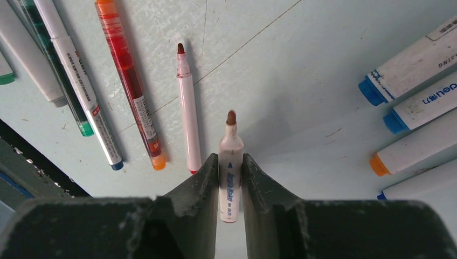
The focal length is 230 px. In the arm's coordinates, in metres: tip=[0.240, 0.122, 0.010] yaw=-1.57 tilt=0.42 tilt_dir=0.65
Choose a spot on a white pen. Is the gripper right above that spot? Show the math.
White pen: at (61, 40)
Going straight down, the gripper lands at: (231, 152)
Gap right in the image ≈ -0.097 m
Gap up in the image ≈ 0.070 m
Image right, in the arm's axes = (cos(yaw), sin(yaw)) = (cos(-1.57), sin(-1.57)) = (0.001, -1.000)
Image up, in the arm's axes = (-sin(yaw), cos(yaw)) = (1.000, 0.001)
Move = gap right × image right + gap up × image up = -0.097 × (0.001, -1.000) + 0.070 × (1.000, 0.001) = (0.070, 0.097) m
New position = tip + move = (0.240, 0.122) + (0.070, 0.097) = (0.310, 0.219) m
Length of the move = √(0.070² + 0.097²) = 0.120 m
Lined up (within 0.02 m)? 0.120 ≥ 0.02, so no
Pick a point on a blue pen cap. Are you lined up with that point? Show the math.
Blue pen cap: at (373, 95)
Going straight down, the gripper lands at: (231, 152)
Gap right in the image ≈ 0.068 m
Gap up in the image ≈ 0.053 m
Image right, in the arm's axes = (cos(yaw), sin(yaw)) = (cos(-1.57), sin(-1.57)) = (0.001, -1.000)
Image up, in the arm's axes = (-sin(yaw), cos(yaw)) = (1.000, 0.001)
Move = gap right × image right + gap up × image up = 0.068 × (0.001, -1.000) + 0.053 × (1.000, 0.001) = (0.053, -0.068) m
New position = tip + move = (0.240, 0.122) + (0.053, -0.068) = (0.293, 0.054) m
Length of the move = √(0.053² + (-0.068)²) = 0.086 m
Lined up (within 0.02 m)? 0.086 ≥ 0.02, so no
